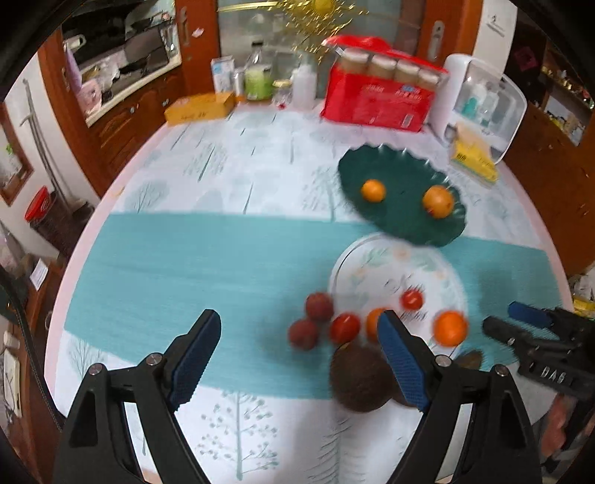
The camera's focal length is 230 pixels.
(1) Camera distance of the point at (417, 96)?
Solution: Maybe 0.395 m.
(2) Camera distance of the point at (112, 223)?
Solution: Maybe 0.303 m.
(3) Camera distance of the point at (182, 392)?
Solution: Maybe 0.064 m.
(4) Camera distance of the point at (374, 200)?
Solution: Maybe 0.319 m.
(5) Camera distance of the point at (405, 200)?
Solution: Maybe 0.339 m.
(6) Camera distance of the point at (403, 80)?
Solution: Maybe 0.370 m.
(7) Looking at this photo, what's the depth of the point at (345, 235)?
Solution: Its depth is about 0.303 m.
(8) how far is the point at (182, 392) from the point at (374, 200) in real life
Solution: Just about 0.325 m.
